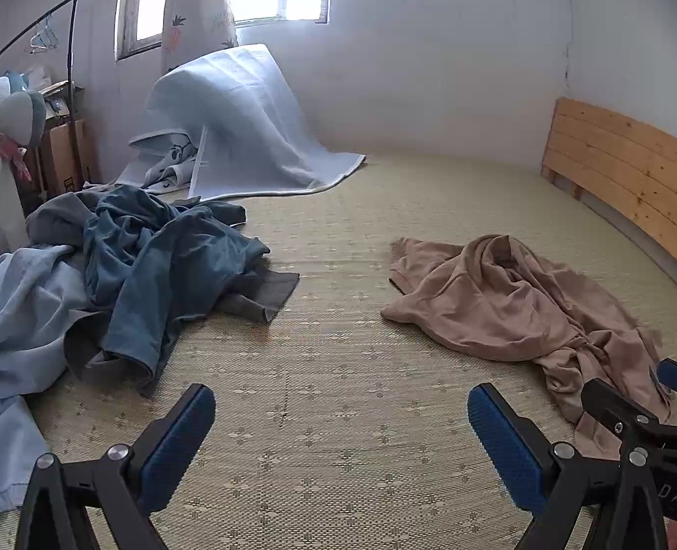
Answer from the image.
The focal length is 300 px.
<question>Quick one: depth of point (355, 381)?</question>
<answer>27.1 centimetres</answer>
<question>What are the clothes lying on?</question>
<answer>A patterned woven mat</answer>
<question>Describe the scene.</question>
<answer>Rumpled clothes and fabric lie spread over a patterned woven mat in a room with pale walls. A pile of blue, teal and grey cloth is on the left, a brown cloth is on the right, and a light blue sheet is bunched up at the back. Black gripper jaws with blue pads reach in from the bottom.</answer>
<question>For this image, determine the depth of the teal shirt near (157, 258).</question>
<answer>30.0 centimetres</answer>
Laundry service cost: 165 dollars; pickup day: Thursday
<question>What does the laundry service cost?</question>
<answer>165 dollars</answer>
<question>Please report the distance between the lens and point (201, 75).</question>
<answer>69.7 centimetres</answer>
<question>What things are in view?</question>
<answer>Teal, grey and light blue clothes, a brown cloth, a light blue sheet, a woven mat, a wooden board, windows and gripper jaws.</answer>
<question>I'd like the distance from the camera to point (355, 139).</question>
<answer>115.8 centimetres</answer>
